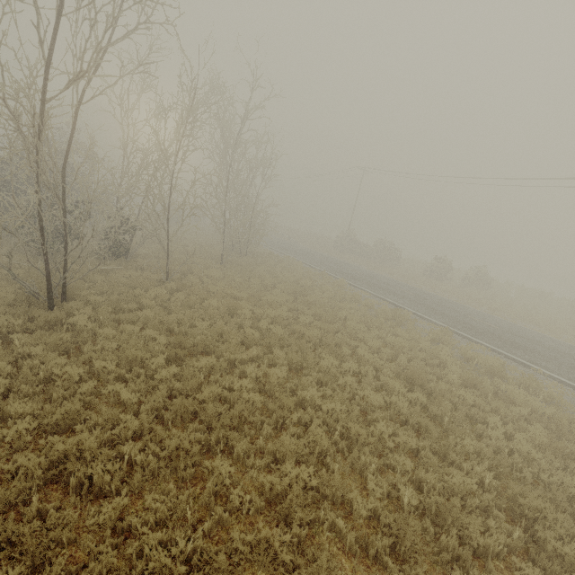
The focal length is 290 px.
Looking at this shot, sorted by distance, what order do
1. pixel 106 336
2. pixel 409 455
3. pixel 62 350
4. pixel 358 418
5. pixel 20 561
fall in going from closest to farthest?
pixel 20 561, pixel 409 455, pixel 358 418, pixel 62 350, pixel 106 336

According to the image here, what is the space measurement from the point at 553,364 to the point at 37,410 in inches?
719

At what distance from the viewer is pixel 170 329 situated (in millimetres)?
10078

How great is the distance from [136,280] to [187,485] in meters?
10.3

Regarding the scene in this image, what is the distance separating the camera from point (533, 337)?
16234 mm

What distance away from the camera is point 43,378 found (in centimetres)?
679

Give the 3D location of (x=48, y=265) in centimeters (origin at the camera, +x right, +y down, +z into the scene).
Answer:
(-768, -71, 923)

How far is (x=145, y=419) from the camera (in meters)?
5.71

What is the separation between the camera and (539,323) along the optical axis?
1995 cm

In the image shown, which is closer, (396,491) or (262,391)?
(396,491)

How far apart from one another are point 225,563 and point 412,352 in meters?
9.75

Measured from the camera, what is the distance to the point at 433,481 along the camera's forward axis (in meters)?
5.58

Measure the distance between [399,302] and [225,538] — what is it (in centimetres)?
1704

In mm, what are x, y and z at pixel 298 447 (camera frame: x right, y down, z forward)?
(230, 3284, 5887)

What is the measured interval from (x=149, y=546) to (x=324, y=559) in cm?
237

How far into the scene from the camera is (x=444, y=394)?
873 cm

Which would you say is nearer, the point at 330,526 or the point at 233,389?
the point at 330,526

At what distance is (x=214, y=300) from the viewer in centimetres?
1289

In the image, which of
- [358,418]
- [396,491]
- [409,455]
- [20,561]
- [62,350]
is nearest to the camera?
[20,561]

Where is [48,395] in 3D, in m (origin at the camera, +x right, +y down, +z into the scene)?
(-5.16, 2.34, 6.22)

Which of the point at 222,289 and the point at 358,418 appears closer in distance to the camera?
the point at 358,418

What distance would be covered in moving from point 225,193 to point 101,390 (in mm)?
15276

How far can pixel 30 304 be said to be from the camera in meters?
9.91
